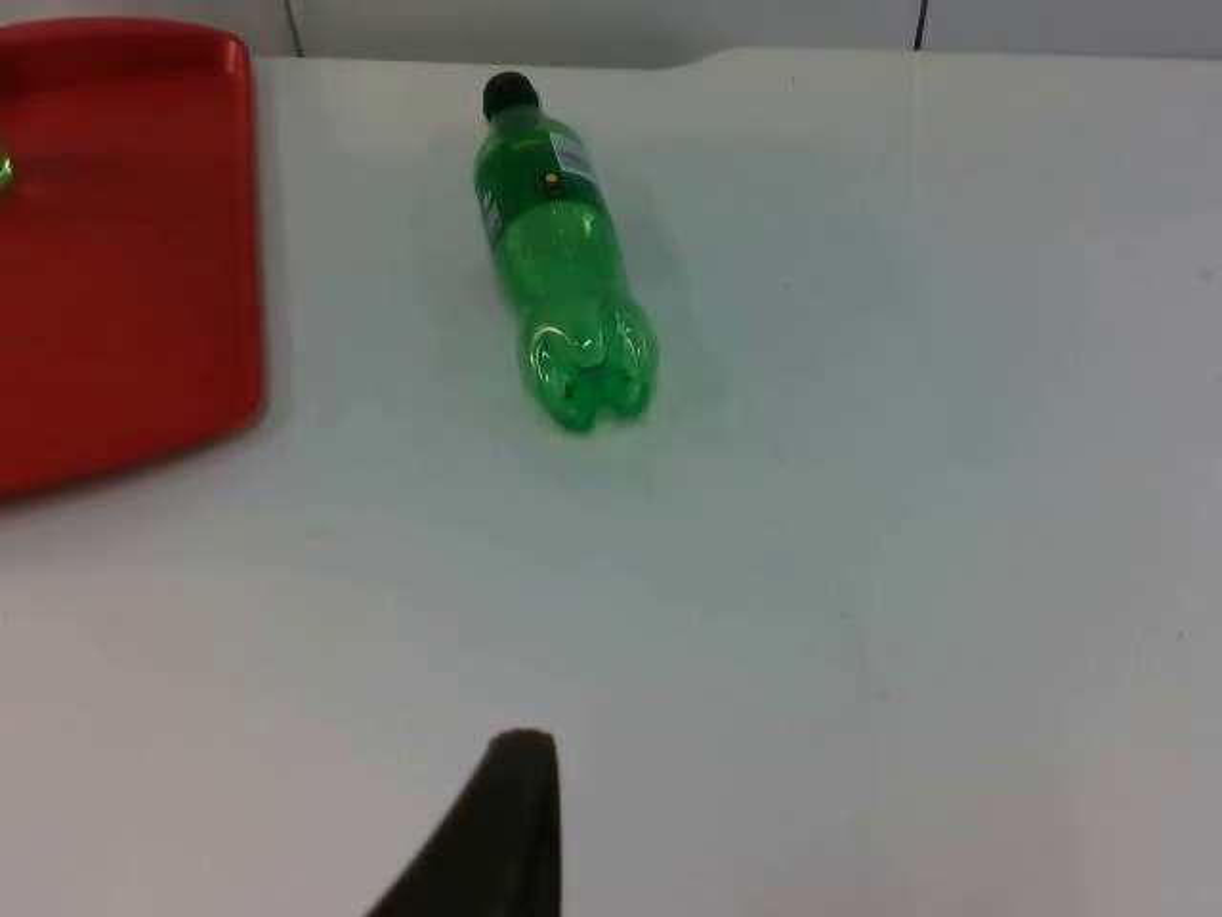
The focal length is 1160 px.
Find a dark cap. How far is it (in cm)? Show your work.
Location: (506, 90)
Opposite edges: (484, 99), (531, 86)
Apparent size = √((531 − 484)² + (99 − 86)²) = 49 px
Actual size ≈ 2.7 cm
Distance from the camera = focal length × actual size / apparent size = 1160 × 2.7 / 49 = 63.9 cm
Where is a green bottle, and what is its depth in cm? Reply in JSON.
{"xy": [587, 348], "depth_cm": 48.6}
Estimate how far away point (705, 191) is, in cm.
62.9
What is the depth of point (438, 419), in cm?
52.9
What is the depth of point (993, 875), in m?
0.382
